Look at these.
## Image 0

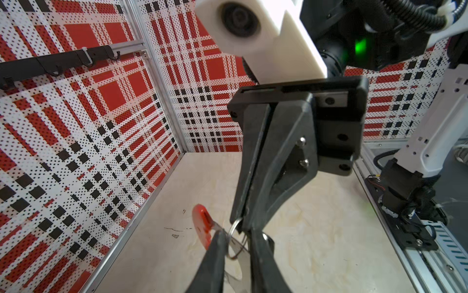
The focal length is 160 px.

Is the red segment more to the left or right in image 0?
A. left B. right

A. left

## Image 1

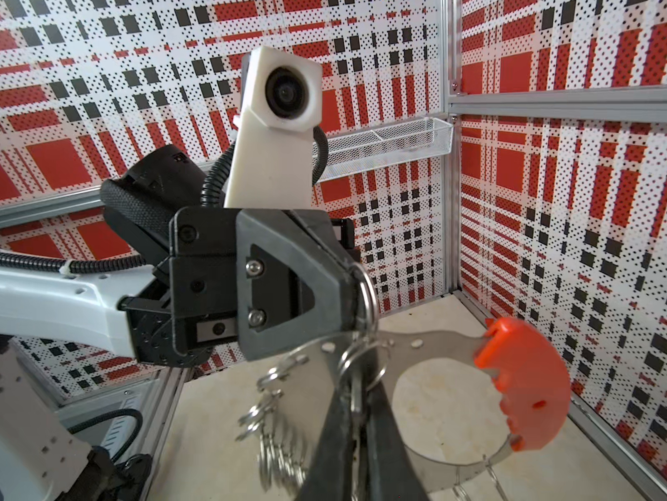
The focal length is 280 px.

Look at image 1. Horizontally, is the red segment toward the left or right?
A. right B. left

B. left

